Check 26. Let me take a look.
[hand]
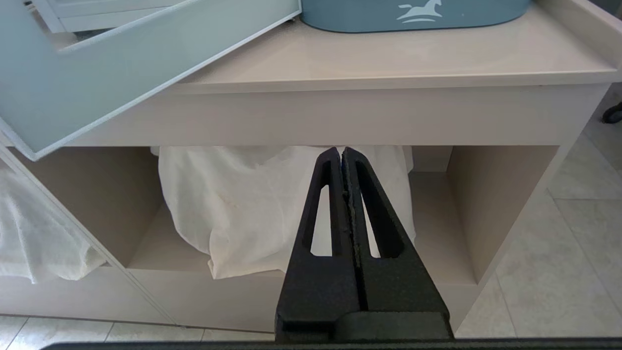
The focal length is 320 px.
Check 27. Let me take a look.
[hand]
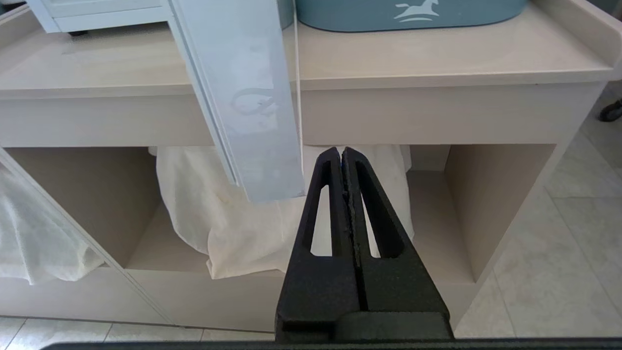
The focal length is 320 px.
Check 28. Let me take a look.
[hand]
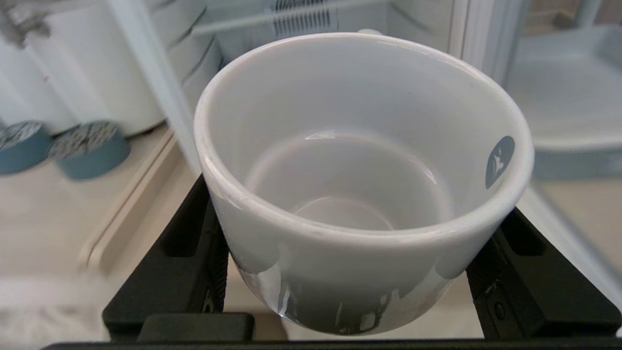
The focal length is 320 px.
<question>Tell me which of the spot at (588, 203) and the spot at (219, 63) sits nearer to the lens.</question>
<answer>spot at (588, 203)</answer>
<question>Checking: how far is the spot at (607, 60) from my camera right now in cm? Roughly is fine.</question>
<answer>57</answer>
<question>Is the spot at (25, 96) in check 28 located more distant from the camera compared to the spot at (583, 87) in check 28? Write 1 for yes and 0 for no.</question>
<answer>1</answer>
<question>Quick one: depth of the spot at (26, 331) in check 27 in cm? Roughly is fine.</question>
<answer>111</answer>
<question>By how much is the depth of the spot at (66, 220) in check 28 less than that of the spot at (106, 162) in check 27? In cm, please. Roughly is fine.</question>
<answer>24</answer>
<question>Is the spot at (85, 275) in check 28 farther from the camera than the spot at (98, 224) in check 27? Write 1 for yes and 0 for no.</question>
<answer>0</answer>
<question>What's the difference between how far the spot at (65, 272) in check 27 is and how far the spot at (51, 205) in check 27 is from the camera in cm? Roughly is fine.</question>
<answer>19</answer>
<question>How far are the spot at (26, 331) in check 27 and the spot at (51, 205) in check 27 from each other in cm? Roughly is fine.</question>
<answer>85</answer>
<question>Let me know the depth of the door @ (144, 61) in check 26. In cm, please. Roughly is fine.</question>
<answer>31</answer>
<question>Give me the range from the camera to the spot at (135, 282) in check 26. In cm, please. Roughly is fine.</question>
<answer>84</answer>
